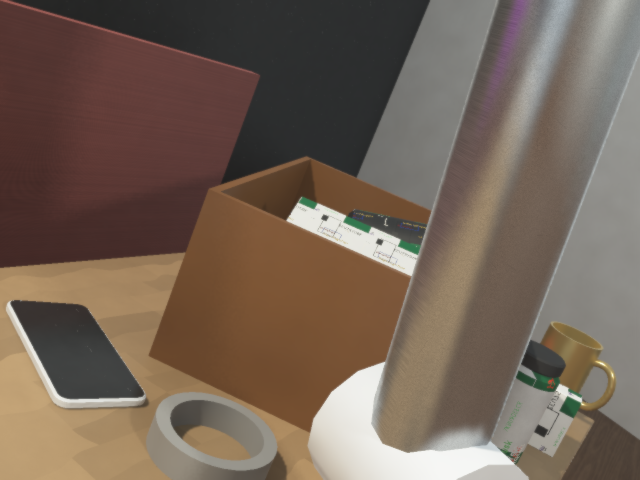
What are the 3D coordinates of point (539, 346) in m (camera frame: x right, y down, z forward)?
(0.226, 0.110, 0.739)

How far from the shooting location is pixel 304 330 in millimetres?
632

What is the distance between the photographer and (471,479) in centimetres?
36.2

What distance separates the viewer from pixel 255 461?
532 millimetres

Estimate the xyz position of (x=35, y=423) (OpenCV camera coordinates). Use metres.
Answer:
(-0.204, 0.132, 0.514)

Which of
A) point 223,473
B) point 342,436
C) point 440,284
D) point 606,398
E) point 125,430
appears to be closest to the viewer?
point 440,284

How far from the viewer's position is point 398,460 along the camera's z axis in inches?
14.82

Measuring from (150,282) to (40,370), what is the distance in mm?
267

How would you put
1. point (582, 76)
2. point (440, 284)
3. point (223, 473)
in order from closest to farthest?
point (582, 76) < point (440, 284) < point (223, 473)

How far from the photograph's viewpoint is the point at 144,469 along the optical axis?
1.683ft

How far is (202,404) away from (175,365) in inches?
3.49

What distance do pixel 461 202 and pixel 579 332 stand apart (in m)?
0.70

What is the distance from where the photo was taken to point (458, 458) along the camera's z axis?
1.207 ft

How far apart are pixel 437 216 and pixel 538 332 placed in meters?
3.52

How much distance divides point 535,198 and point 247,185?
0.43m

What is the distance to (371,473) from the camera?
384mm

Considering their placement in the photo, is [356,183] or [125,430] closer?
[125,430]

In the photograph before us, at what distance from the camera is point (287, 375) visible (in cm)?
64.4

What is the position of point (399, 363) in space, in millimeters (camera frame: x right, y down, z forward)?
(42, 65, 378)

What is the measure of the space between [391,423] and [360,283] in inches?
9.45

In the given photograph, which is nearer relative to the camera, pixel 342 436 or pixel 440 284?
pixel 440 284

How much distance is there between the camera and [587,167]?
1.080 ft
